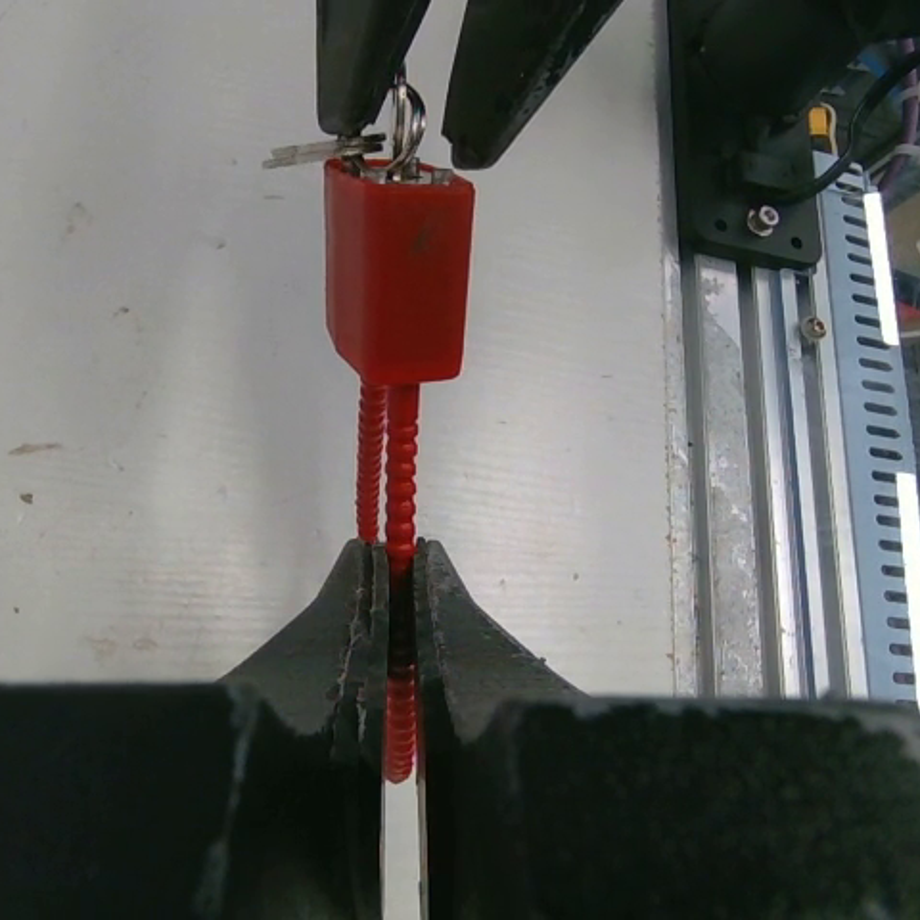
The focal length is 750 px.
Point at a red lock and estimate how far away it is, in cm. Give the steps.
Location: (395, 234)
Edges: (386, 383), (399, 182)
Apparent size = √((399 − 386)² + (383 − 182)²) = 201 px
Physical size ≈ 3.0 cm
Distance from the camera = focal length × physical size / apparent size = 750 × 3.0 / 201 = 11.2 cm
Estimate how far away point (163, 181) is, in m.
0.279
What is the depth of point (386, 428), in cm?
13.5
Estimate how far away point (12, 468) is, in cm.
24.1
